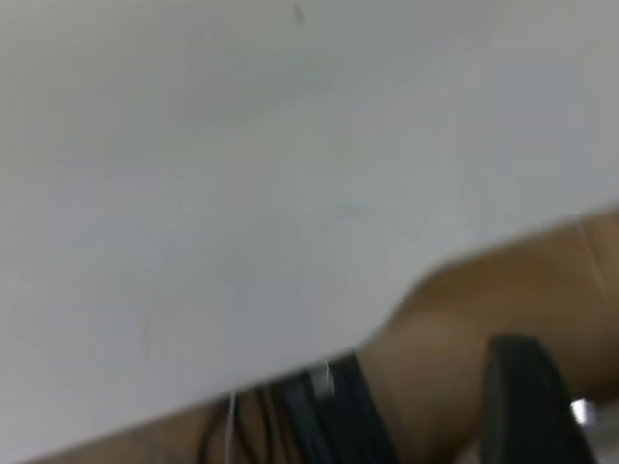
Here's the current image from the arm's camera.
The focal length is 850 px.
- camera range to the point at (25, 318) (cm): 39.6
- camera range to the point at (228, 82) (cm): 40.6
- depth of the point at (66, 234) (cm): 40.0
- camera range to the point at (53, 400) (cm): 39.2
- the point at (66, 234) to the point at (53, 400) dist (cm): 7.6
- spatial distance the point at (50, 375) to the point at (566, 132) (cm): 26.5
- the point at (50, 375) z-depth (cm): 39.3
